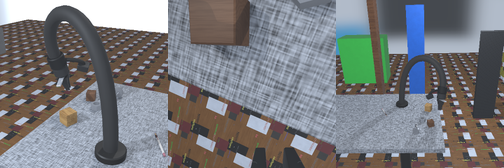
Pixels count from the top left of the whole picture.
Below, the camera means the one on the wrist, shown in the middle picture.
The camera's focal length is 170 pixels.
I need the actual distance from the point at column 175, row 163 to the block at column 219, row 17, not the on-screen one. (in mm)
1235 millimeters
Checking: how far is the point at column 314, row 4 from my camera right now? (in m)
0.13 meters
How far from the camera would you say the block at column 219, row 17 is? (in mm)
120 millimeters
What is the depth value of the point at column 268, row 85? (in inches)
6 inches
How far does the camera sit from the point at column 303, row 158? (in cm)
87 centimeters
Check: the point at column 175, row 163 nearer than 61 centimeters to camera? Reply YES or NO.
NO
